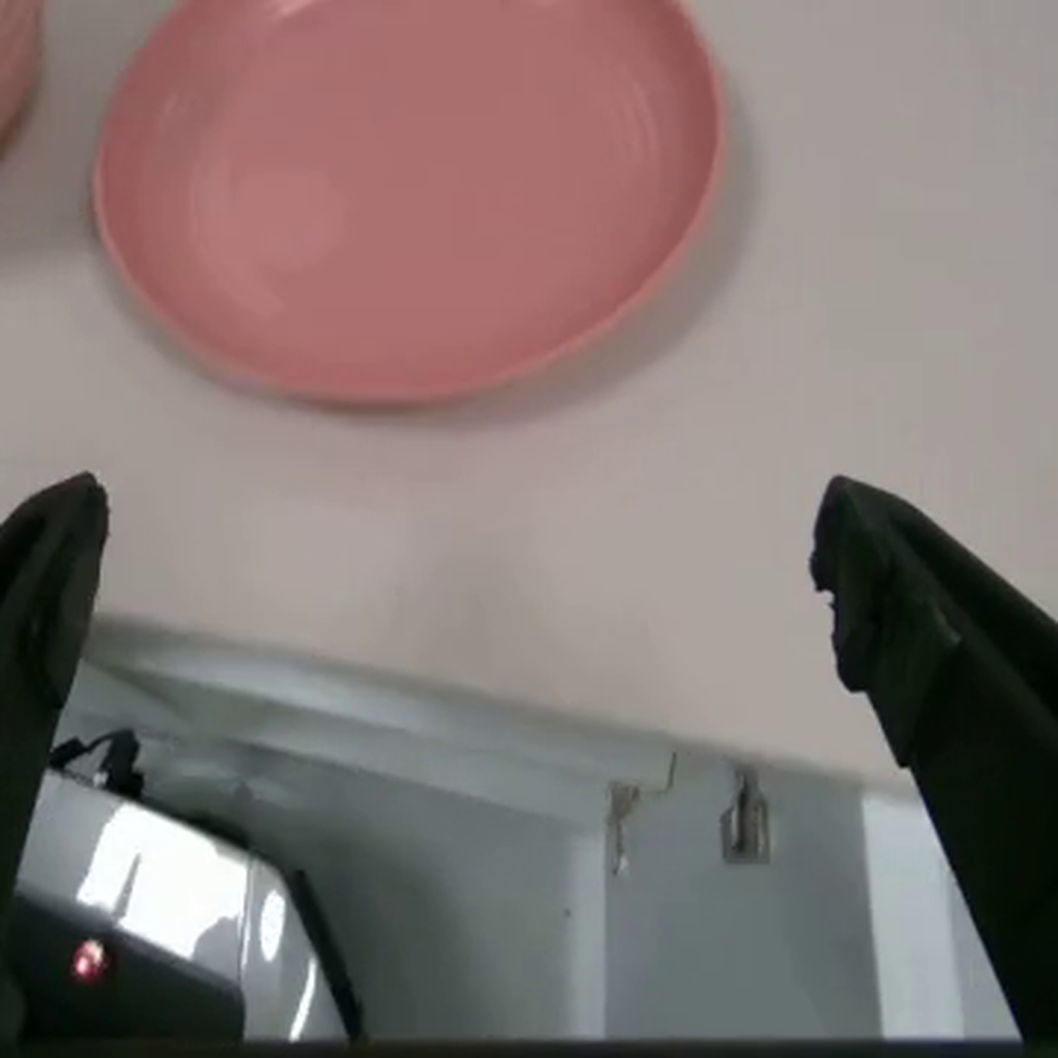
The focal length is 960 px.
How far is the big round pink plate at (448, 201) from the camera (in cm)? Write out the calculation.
Physical size ~ 16.6 cm
Endpoints: (98, 201), (712, 201)
Size in the image = 712 - 98 = 614 px
Depth = focal length * physical size / size in the image = 960 * 16.6 / 614 = 26.0 cm
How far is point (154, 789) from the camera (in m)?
1.009
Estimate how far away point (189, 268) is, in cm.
27.3
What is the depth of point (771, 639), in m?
0.219
